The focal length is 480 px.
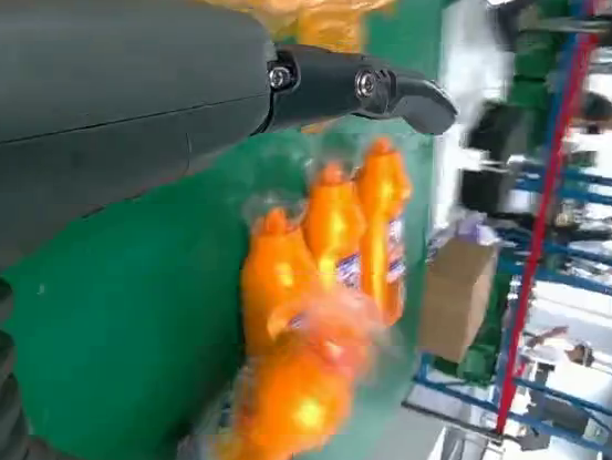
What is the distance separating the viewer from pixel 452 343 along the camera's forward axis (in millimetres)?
1006

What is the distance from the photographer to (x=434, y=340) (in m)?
1.018

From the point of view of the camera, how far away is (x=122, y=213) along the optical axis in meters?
0.328

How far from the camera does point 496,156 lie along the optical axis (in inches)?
37.61

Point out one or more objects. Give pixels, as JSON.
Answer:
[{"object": "held bottle", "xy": [297, 385]}]

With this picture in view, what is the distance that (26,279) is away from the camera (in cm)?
27.6

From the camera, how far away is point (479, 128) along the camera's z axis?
0.966m
